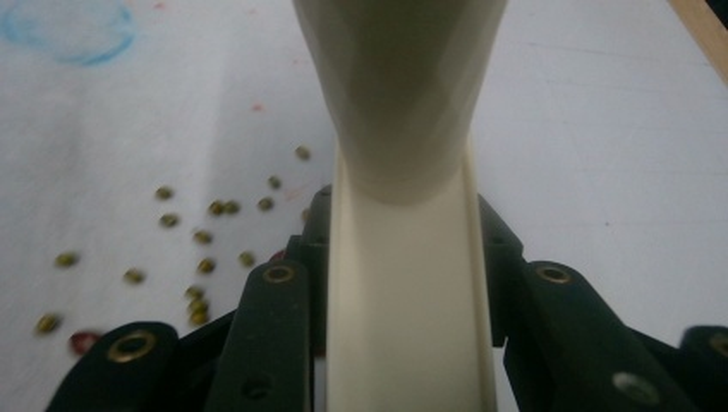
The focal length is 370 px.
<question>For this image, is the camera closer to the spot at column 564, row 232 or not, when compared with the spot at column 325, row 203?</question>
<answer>No.</answer>
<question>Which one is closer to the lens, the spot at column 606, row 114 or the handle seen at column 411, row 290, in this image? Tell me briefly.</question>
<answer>Looks like the handle seen at column 411, row 290.</answer>
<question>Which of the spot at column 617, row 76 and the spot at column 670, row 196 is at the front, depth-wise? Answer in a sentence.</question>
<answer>The nearer one is the spot at column 670, row 196.</answer>
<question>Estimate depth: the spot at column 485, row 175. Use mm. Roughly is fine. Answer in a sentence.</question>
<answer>The spot at column 485, row 175 sits about 172 mm away.</answer>
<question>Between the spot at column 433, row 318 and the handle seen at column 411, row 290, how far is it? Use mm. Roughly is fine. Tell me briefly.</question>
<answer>Somewhere around 7 mm.</answer>
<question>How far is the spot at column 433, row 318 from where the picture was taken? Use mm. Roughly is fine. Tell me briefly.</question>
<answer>Roughly 70 mm from the viewpoint.</answer>
